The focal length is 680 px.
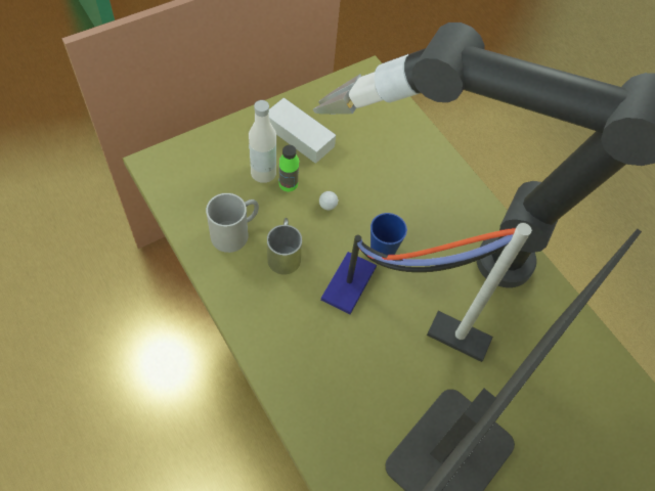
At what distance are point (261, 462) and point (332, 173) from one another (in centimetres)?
90.3

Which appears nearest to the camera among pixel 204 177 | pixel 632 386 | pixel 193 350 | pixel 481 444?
pixel 481 444

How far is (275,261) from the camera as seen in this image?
1419 millimetres

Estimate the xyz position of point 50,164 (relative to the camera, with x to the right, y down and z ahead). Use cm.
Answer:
(-100.0, -29.4, 244.3)

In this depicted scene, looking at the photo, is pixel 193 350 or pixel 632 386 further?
pixel 193 350

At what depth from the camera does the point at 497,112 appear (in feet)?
8.885

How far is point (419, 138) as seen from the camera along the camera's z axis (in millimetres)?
1677

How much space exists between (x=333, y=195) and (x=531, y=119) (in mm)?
1477

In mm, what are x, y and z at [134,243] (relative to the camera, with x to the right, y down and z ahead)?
(-656, -5, 2301)

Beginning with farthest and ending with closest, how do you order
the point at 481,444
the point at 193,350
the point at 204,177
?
the point at 193,350
the point at 204,177
the point at 481,444

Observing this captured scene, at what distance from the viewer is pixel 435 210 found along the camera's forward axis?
1572 mm

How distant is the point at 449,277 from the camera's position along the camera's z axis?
1.485 meters

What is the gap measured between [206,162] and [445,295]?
2.089 feet

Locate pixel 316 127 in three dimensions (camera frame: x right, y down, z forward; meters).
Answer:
(-0.026, -0.282, 1.615)

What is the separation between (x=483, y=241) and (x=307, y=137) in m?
0.475

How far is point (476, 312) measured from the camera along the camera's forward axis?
1280 millimetres

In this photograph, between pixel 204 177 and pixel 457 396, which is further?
pixel 204 177

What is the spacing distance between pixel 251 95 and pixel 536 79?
1066mm

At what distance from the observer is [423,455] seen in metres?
1.277

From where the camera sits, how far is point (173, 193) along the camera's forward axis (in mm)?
1548

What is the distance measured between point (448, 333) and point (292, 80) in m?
0.993

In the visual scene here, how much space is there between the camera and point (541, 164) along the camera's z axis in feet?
8.493
